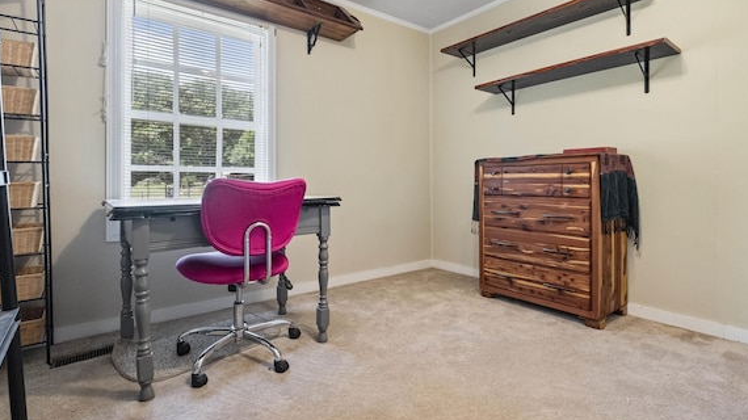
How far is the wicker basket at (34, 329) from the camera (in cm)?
195.4
